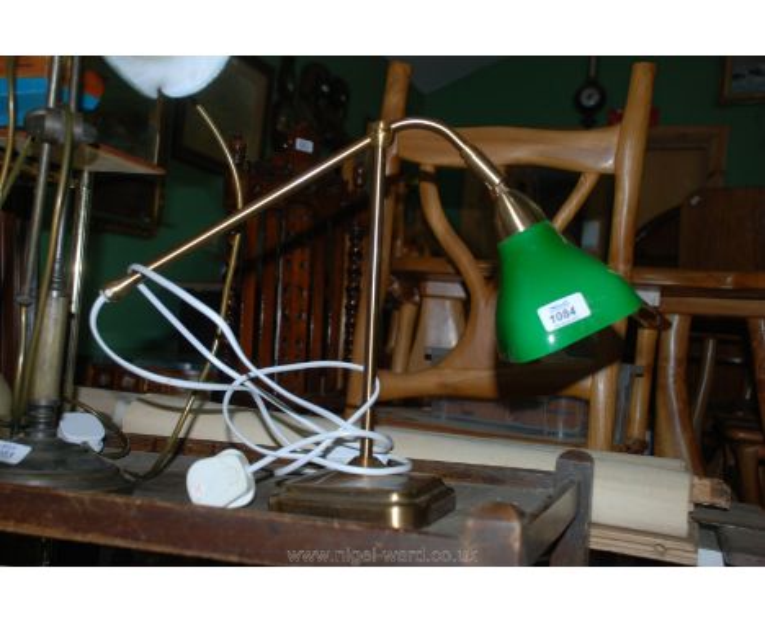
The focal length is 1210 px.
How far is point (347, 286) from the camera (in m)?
2.087
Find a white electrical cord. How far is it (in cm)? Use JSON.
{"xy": [244, 383], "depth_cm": 110.9}
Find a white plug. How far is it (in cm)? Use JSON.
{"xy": [221, 481], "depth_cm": 98.7}
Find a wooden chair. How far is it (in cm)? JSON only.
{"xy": [479, 280], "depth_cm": 159.8}
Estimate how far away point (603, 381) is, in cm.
155.1
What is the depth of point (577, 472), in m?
1.091
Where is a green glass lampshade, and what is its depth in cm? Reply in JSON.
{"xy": [553, 294], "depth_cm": 96.4}
